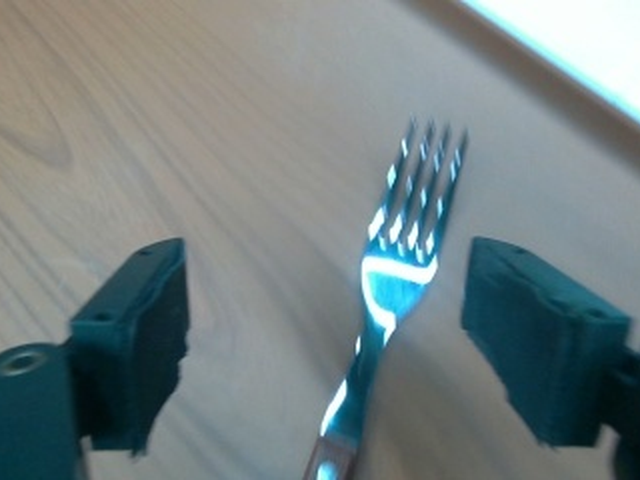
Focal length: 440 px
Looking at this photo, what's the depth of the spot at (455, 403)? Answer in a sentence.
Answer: Looking through the camera, the spot at (455, 403) is about 5.6 in away.
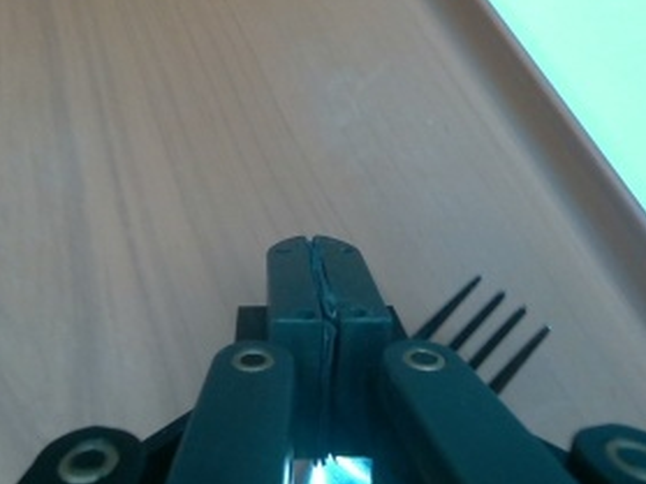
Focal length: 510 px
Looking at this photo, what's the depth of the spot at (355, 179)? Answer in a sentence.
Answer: Looking through the camera, the spot at (355, 179) is about 5.6 in away.
